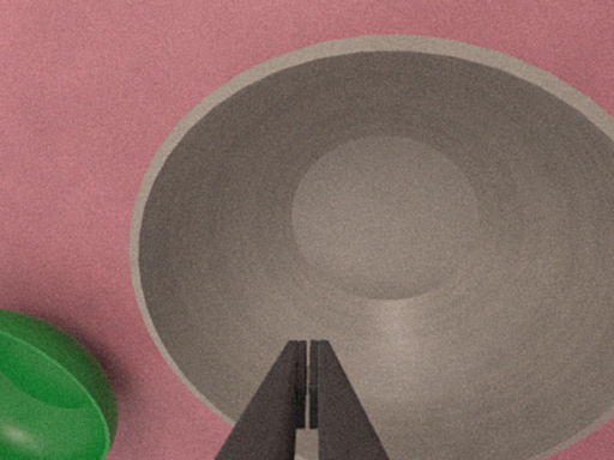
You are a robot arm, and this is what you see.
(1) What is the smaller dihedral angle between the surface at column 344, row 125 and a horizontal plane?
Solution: Roughly 39 degrees.
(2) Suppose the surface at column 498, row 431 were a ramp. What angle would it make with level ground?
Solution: Roughly 79 degrees.
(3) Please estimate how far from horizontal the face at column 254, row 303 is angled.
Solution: Roughly 52 degrees.
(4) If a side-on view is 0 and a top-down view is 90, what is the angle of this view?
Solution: Roughly 60 degrees.
